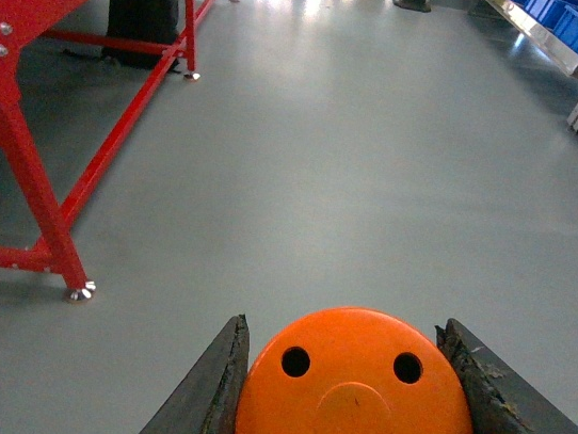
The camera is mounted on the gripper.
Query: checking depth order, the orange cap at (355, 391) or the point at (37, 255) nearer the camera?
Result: The orange cap at (355, 391)
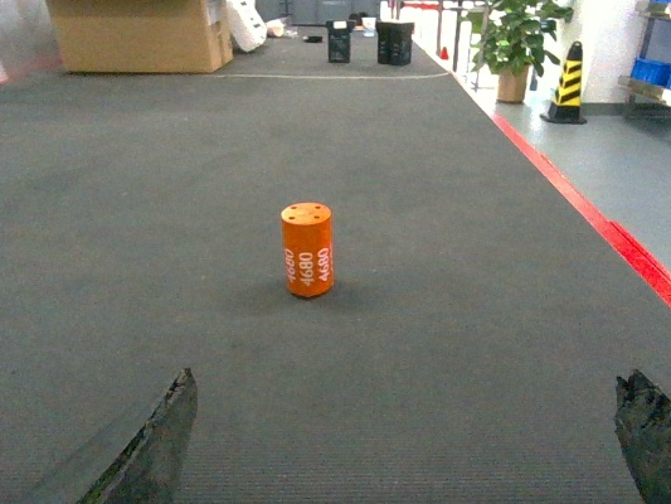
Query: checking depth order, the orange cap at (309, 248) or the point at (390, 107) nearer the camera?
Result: The orange cap at (309, 248)
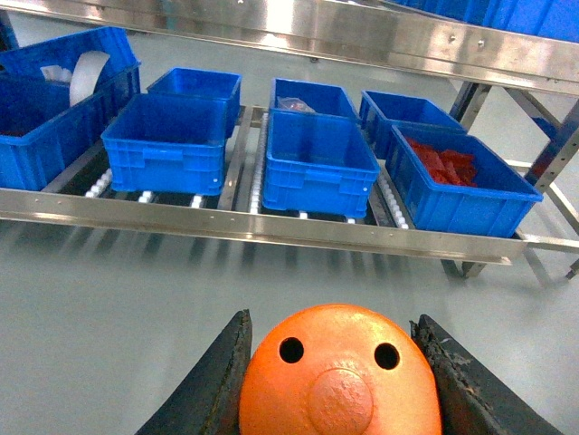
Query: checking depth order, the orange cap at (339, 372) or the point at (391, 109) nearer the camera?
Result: The orange cap at (339, 372)
